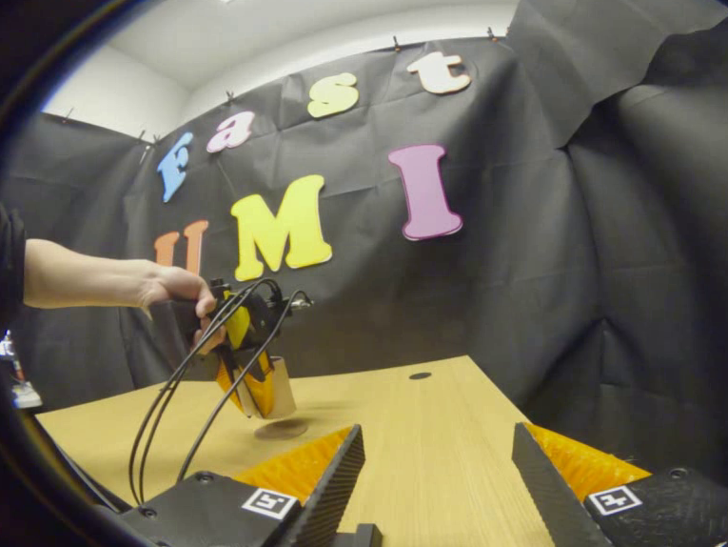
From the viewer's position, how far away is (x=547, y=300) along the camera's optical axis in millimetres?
656

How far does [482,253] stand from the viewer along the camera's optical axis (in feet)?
2.477

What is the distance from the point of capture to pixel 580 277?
2.017ft

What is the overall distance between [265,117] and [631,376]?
1.614 meters

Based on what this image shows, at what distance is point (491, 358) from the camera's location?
0.721m

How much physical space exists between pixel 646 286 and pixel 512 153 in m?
0.544

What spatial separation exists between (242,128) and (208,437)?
127.6 centimetres

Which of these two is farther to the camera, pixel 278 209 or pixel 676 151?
pixel 278 209

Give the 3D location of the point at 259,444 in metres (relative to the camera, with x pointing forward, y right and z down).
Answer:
(0.404, -0.190, 0.301)

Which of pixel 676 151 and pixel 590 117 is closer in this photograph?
pixel 676 151

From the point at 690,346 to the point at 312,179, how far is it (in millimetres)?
1144

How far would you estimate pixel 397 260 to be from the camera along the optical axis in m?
0.821

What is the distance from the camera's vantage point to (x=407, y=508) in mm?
204

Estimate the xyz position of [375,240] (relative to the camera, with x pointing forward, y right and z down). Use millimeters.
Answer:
(841, 30, -103)

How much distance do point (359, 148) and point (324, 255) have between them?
417 mm

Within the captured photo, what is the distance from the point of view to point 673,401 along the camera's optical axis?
1.078 ft

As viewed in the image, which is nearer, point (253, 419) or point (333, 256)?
point (253, 419)

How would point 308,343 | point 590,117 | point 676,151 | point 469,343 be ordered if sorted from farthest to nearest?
1. point 308,343
2. point 469,343
3. point 590,117
4. point 676,151

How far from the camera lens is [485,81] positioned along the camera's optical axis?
2.521 ft

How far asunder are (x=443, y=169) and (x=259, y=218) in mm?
635

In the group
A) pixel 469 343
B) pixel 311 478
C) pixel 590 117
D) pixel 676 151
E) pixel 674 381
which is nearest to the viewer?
pixel 311 478

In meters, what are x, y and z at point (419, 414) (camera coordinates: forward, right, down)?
(0.451, 0.081, 0.263)

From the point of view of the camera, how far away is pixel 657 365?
0.394 metres
